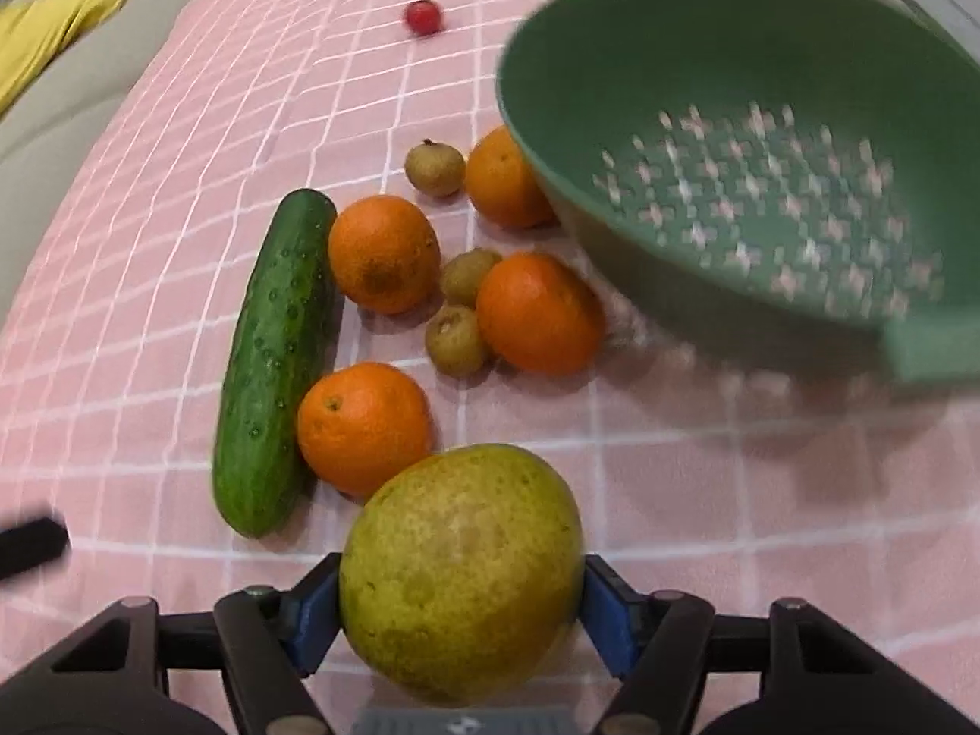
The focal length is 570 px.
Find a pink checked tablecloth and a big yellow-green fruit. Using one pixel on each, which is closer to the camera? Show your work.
Pink checked tablecloth: pixel (739, 498), depth ≈ 16.9 cm
Big yellow-green fruit: pixel (462, 574), depth ≈ 10.6 cm
Comparison: 10.6 < 16.9
Answer: big yellow-green fruit
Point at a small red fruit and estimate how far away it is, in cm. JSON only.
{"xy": [424, 18], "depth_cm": 31.6}
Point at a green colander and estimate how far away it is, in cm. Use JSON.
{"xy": [739, 316], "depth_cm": 12.1}
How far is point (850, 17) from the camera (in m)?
0.15
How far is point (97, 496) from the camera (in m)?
0.25
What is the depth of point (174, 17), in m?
0.61
